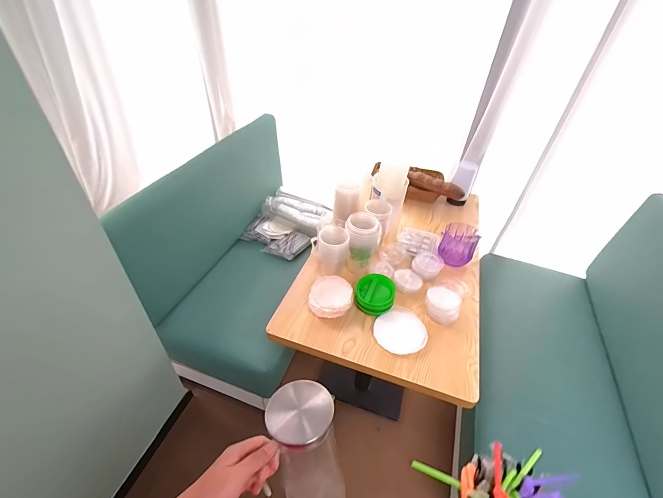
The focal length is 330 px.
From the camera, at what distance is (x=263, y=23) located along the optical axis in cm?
176.3

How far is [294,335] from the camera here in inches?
38.16

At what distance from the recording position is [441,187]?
146.6 centimetres

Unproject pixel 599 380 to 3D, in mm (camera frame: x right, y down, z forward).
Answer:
(923, 452, 1134)

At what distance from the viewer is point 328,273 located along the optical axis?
1113 mm

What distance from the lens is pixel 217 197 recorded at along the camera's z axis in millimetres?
1532

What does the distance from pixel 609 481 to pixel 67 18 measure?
11.035 feet

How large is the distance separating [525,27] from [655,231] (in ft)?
3.051

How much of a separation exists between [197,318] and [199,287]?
14.6cm

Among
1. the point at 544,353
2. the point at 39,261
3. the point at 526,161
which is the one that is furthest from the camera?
the point at 526,161

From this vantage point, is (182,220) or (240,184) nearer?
(182,220)

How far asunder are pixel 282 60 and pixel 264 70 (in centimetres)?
11.3

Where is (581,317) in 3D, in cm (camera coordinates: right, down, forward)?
(109.8, 29.8, 144.1)

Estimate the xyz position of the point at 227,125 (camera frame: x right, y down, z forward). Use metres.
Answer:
(-0.620, -0.729, 1.951)

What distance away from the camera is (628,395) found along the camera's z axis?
1.038m

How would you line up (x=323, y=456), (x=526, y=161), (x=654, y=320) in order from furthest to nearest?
(x=526, y=161)
(x=654, y=320)
(x=323, y=456)

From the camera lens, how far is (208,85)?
1786mm

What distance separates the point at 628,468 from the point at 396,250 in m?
0.919

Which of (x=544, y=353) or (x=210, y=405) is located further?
(x=210, y=405)

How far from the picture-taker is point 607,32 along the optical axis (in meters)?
1.098

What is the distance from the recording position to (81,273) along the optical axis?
0.614 meters

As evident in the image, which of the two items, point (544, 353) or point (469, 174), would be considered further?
point (469, 174)

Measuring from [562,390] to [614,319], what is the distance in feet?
1.462
